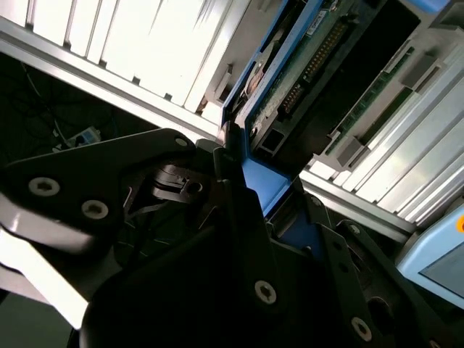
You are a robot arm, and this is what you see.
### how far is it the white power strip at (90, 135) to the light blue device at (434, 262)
roughly 129.3 cm

